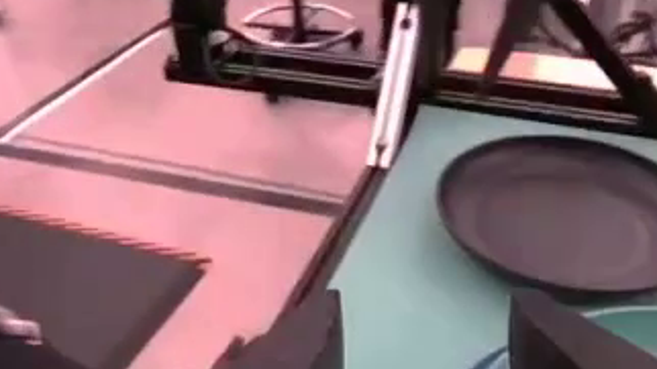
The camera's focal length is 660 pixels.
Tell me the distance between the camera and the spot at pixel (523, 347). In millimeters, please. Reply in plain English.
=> About 95 mm from the camera.
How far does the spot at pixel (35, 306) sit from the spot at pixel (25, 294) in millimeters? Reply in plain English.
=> It comes to 57 mm.
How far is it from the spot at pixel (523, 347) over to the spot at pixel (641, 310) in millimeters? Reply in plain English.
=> About 319 mm, straight-line.
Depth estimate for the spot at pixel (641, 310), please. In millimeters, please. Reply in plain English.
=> Roughly 372 mm.
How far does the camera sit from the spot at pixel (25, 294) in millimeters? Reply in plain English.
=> About 1588 mm from the camera.
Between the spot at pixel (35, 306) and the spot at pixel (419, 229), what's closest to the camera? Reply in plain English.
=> Going with the spot at pixel (419, 229).
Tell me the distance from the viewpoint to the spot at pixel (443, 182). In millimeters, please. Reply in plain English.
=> About 499 mm.
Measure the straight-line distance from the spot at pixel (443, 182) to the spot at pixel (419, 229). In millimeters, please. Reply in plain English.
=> The distance is about 43 mm.
